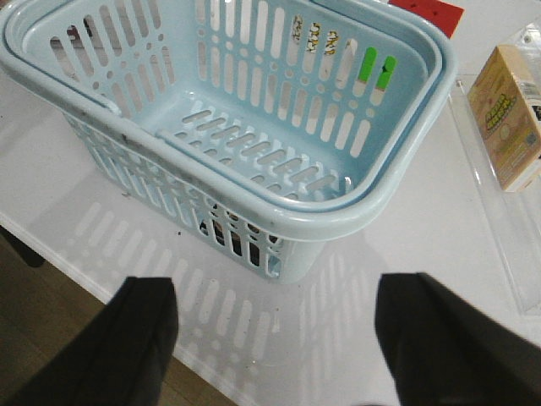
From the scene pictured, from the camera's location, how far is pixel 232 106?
0.517 meters

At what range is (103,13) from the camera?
393 mm

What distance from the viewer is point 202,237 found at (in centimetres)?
41.1

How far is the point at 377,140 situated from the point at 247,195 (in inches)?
8.72

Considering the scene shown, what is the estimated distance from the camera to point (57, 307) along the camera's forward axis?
118.3 cm

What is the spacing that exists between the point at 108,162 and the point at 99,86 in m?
0.076

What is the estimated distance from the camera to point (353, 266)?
42.3 centimetres

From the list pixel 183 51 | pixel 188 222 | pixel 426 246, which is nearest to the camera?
pixel 188 222

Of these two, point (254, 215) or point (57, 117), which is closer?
point (254, 215)

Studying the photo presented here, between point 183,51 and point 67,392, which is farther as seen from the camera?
point 183,51

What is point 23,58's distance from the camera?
29.5 cm

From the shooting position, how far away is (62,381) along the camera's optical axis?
0.073m

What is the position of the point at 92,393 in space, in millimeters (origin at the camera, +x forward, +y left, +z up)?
(71, 29, -34)

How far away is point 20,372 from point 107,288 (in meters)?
0.923

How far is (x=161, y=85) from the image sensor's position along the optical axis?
0.501 meters

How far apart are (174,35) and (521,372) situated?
0.462 m

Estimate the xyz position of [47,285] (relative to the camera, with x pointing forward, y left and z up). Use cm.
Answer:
(121.9, 63.9, -26.8)

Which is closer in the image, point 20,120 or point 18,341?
point 20,120

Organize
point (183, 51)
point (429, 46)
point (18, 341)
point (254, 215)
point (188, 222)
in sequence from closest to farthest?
1. point (254, 215)
2. point (429, 46)
3. point (188, 222)
4. point (183, 51)
5. point (18, 341)

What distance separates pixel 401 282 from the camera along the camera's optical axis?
0.105m

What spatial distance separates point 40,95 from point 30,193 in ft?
0.642

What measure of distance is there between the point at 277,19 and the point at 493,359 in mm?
392

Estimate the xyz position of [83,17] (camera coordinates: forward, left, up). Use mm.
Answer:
(362, 159, 151)
